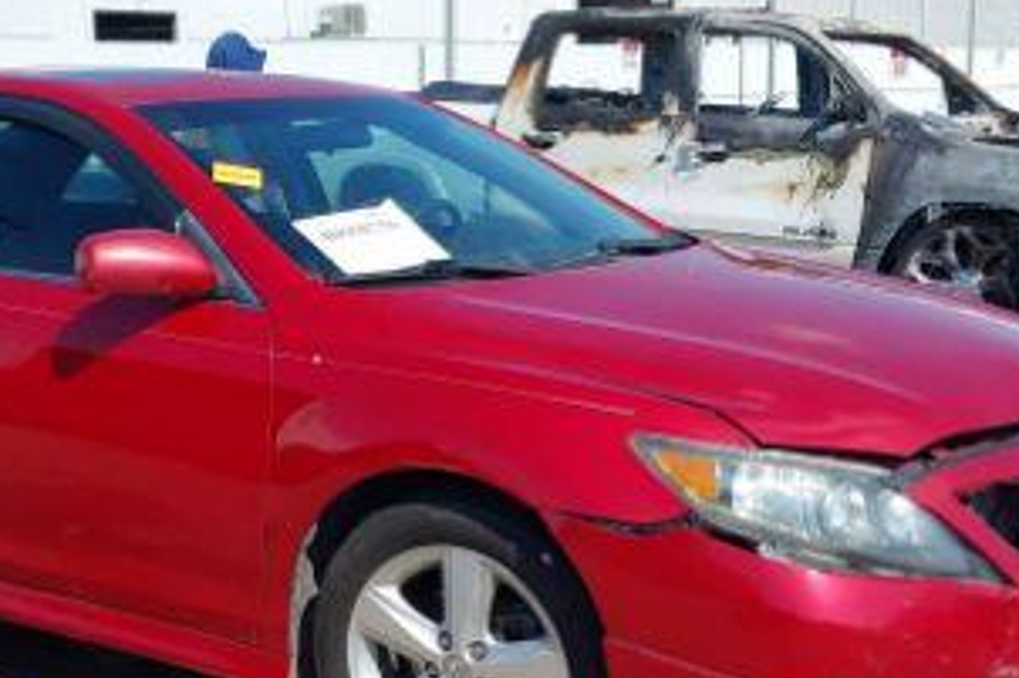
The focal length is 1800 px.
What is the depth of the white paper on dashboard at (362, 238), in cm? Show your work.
Endpoints: (292, 222), (450, 257)
Real size ~ 37.7 cm
Apparent size = sqrt((450 - 292)**2 + (257 - 222)**2) = 162 px
Depth = focal length * real size / apparent size = 1800 * 37.7 / 162 = 418.9 cm
